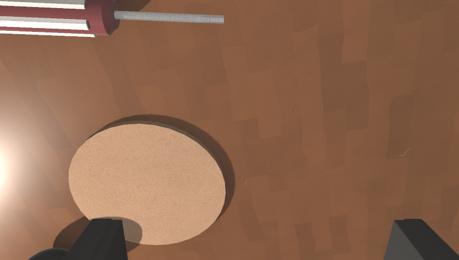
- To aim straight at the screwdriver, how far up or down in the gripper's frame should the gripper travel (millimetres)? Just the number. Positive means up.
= 64
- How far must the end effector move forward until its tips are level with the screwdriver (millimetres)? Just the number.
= 68
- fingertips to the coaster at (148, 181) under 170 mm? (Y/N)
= Y.
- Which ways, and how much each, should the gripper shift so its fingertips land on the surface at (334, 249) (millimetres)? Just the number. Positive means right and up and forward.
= [72, -104, 107]
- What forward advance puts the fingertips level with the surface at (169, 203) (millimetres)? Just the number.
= 97
